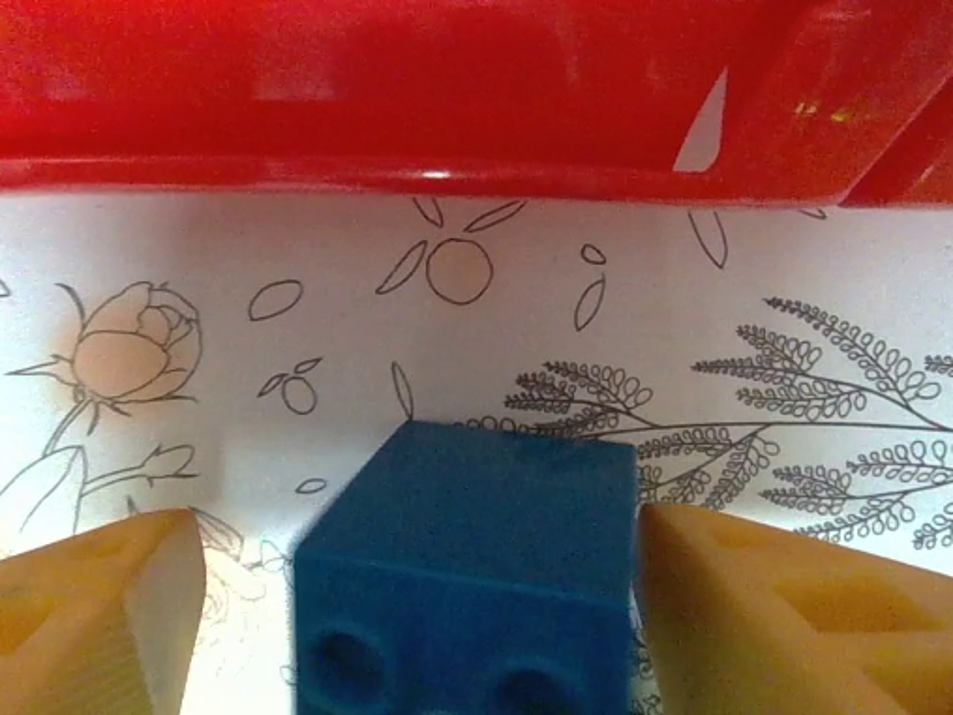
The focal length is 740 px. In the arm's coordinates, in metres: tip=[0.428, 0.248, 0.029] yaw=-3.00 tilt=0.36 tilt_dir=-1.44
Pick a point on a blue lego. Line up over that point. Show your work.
Blue lego: pixel (471, 567)
Where the gripper would land: (420, 543)
Error right in the image ~ 0.004 m
Error up in the image ~ 0.007 m (measured parallel to the ground, though from here the point appears below the landing spot)
Image right, in the arm's axes = (cos(yaw), sin(yaw)) = (cos(-3.00), sin(-3.00)) = (-0.990, -0.141)
Image up, in the arm's axes = (-sin(yaw), cos(yaw)) = (0.141, -0.990)
Move = error right * image right + error up * image up = 0.004 * (-0.990, -0.141) + 0.007 * (0.141, -0.990) = (-0.003, -0.007) m
New position = tip + move = (0.428, 0.248) + (-0.003, -0.007) = (0.425, 0.241) m
Distance to move = sqrt((-0.003)**2 + (-0.007)**2) = 0.008 m
Already lined up (within 0.02 m)? 0.008 < 0.02, so yes
